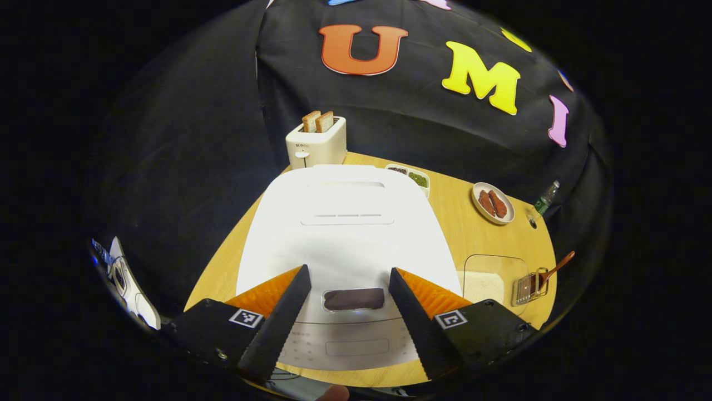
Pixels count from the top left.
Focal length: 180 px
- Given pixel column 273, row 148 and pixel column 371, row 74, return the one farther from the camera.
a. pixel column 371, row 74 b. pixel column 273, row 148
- b. pixel column 273, row 148
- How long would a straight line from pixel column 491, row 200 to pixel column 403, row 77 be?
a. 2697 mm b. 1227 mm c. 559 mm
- c. 559 mm
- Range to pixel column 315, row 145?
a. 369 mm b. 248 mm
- a. 369 mm
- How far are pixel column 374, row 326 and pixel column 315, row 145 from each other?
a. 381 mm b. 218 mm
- a. 381 mm
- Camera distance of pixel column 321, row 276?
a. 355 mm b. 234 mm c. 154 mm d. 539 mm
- c. 154 mm
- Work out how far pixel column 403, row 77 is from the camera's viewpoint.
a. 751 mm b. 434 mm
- b. 434 mm
